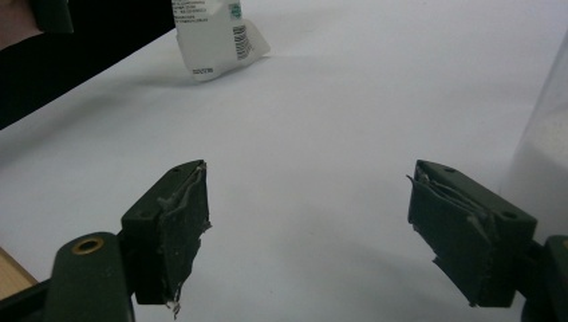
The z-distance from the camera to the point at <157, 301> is 7 cm.
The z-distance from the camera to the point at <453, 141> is 16 cm.
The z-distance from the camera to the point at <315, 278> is 13 cm.
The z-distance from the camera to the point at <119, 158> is 22 cm.
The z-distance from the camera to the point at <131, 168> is 21 cm.
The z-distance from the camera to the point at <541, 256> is 6 cm.
